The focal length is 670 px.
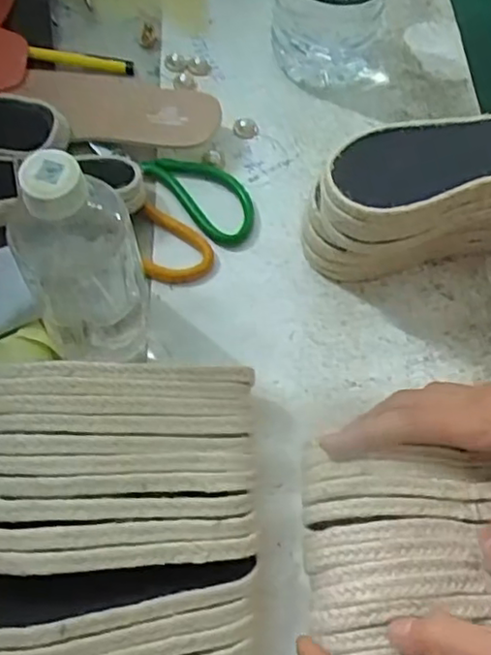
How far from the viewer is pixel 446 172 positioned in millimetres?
412

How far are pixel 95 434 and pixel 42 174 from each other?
0.475 feet

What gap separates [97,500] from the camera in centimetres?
36.6

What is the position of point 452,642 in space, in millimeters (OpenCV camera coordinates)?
(96, 146, 316)

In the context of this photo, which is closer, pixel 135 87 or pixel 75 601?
pixel 75 601

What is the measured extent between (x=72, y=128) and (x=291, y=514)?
34.4cm

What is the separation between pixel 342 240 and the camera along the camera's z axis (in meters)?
0.45

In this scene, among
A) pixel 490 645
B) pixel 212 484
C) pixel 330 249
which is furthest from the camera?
pixel 330 249

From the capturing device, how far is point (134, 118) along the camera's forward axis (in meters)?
0.54

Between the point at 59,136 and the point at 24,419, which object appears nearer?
the point at 24,419

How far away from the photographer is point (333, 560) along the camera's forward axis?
36.7 centimetres

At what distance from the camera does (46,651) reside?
13.48 inches

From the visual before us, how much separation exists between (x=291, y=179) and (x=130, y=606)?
33.6 cm

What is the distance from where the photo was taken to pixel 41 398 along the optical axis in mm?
377

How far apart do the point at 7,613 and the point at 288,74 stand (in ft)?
1.50

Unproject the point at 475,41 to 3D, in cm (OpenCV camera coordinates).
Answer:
(48.0, -59.8, 136.3)

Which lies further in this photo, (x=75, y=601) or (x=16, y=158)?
(x=16, y=158)

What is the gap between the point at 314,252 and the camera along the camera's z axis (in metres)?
0.49

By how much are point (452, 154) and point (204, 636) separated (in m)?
0.32

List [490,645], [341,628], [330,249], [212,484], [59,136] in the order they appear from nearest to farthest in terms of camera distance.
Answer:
[490,645], [341,628], [212,484], [330,249], [59,136]

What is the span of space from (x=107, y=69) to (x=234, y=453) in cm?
36.6

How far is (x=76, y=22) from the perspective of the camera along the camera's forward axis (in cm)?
60.7

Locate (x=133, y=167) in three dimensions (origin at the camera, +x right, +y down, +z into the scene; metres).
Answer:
(-0.085, -0.122, 0.507)
